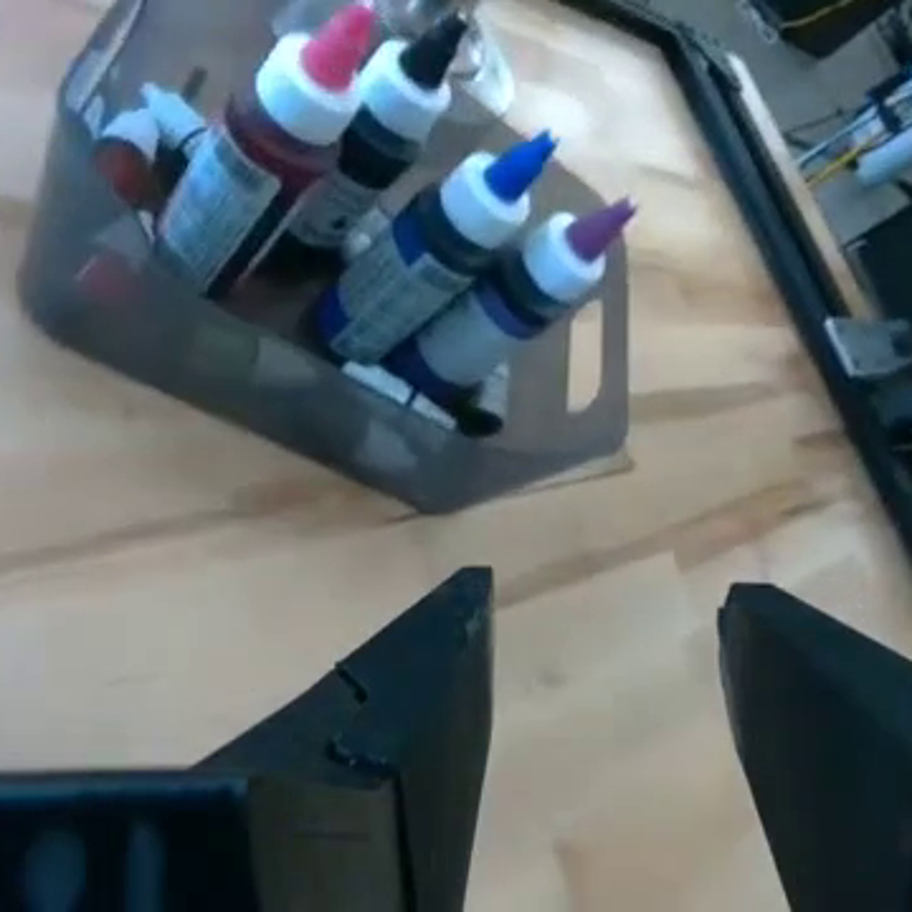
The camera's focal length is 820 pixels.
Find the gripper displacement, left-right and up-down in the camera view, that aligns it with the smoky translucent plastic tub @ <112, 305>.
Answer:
0.133 meters left and 0.018 meters up.
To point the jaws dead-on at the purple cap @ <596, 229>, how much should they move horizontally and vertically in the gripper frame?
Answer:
0.009 meters right and 0.035 meters up.
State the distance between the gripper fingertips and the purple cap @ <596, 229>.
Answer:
0.194 meters.
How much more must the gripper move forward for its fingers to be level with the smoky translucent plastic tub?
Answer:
0.139 meters.
